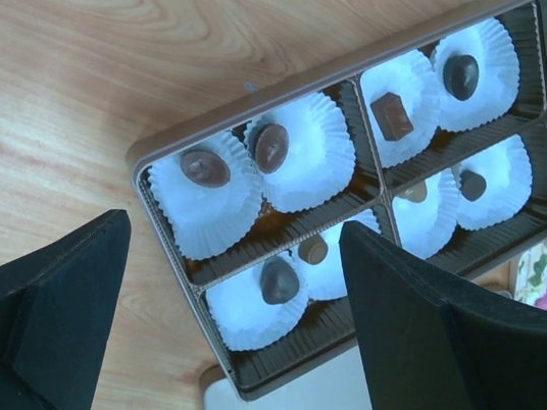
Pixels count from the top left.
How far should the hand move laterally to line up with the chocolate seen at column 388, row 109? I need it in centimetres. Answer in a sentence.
To be in line with the chocolate seen at column 388, row 109, the fingertips should slide 11.6 cm to the right.

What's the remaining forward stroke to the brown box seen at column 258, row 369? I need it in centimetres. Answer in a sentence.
The forward offset of the brown box seen at column 258, row 369 from the gripper's fingertips along the tool axis is 1.8 cm.

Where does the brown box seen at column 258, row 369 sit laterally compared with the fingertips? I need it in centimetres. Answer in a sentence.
Taken left-right from the claw, the brown box seen at column 258, row 369 is located 1.8 cm to the right.

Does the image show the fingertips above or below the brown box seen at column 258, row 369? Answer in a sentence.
In the image, the fingertips are above the brown box seen at column 258, row 369.

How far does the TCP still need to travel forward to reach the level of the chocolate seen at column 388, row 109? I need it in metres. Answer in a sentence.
Ignoring sideways offset, the chocolate seen at column 388, row 109 is ahead of the fingertips along the tool axis by 0.176 m.

